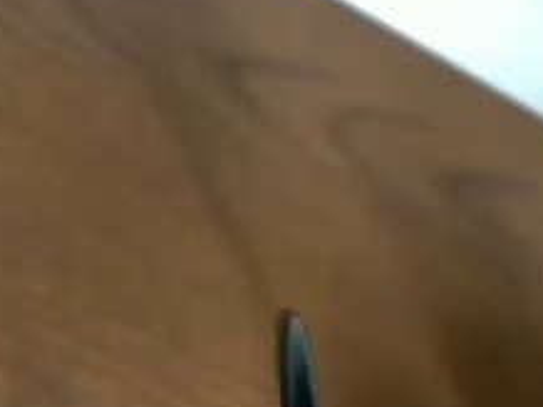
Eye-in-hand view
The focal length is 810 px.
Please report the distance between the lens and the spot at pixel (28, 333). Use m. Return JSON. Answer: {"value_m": 0.455}
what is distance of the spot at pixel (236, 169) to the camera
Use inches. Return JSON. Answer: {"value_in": 21.5}
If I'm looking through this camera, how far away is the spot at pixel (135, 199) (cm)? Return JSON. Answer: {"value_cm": 50.7}
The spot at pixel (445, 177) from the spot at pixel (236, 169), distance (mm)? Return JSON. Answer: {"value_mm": 179}
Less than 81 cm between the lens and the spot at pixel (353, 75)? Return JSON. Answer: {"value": true}
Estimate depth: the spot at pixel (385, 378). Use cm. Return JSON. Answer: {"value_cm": 55.1}
